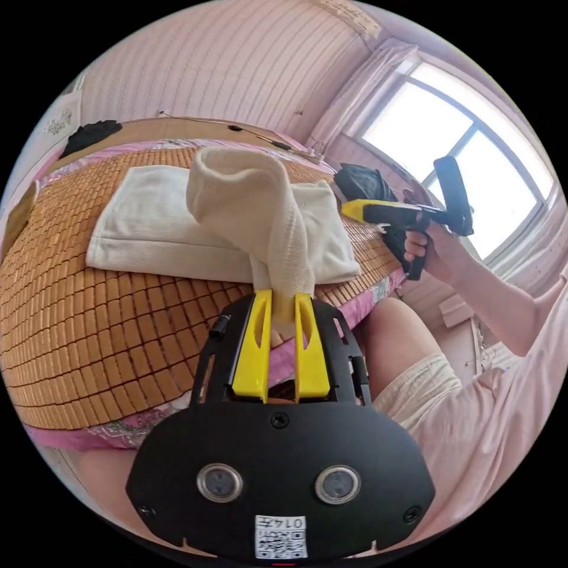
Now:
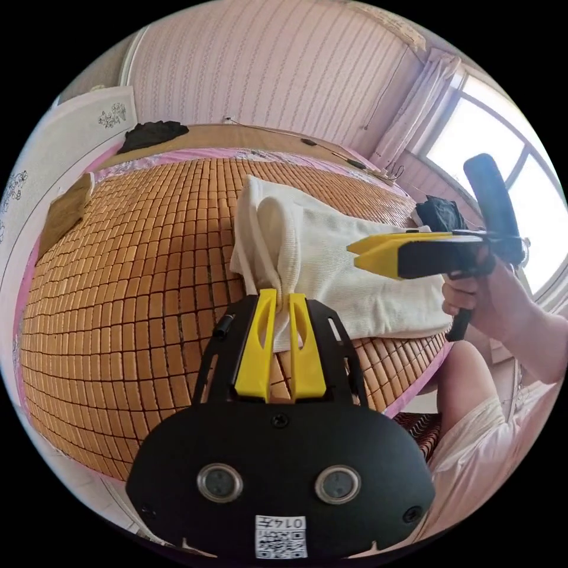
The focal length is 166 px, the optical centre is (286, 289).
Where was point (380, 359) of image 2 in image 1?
hidden
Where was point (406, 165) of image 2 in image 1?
[341, 146]
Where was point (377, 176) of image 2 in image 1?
[303, 156]
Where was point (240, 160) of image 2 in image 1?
[154, 150]
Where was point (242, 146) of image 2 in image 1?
[163, 137]
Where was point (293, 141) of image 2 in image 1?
[219, 128]
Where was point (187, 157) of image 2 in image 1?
[111, 154]
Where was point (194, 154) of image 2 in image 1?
[118, 150]
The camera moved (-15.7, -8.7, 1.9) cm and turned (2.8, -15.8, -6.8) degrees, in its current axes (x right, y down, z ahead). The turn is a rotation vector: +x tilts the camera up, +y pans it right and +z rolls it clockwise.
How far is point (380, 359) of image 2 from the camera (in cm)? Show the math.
Match in image 1: hidden, so can't triangulate
Estimated depth: about 25.7 cm
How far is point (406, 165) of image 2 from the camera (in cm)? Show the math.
Match in image 1: (341, 146)
Lens distortion: too large to triangulate
Estimated depth: about 136.0 cm
